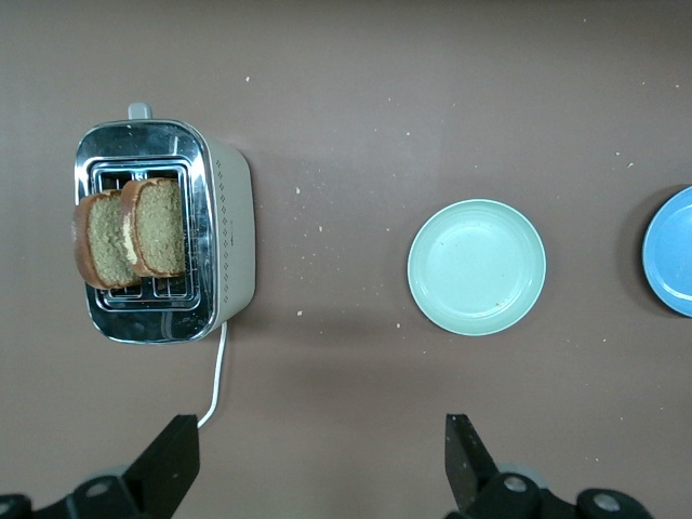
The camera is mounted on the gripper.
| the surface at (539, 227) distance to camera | 61.9 cm. |
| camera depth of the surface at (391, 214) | 62.5 cm. |
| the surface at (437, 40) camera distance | 59.8 cm. |
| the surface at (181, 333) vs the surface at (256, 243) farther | The surface at (256, 243). |
